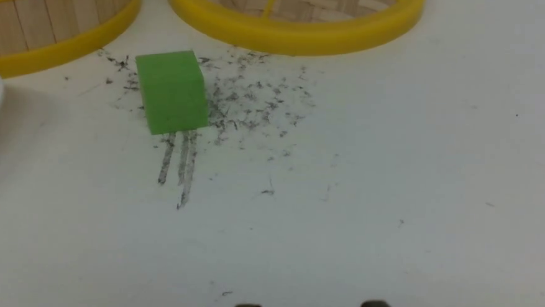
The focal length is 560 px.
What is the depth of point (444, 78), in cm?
40.4
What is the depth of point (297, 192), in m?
0.311
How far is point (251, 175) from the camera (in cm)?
31.9
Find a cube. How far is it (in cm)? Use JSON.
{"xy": [169, 74], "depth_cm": 32.6}
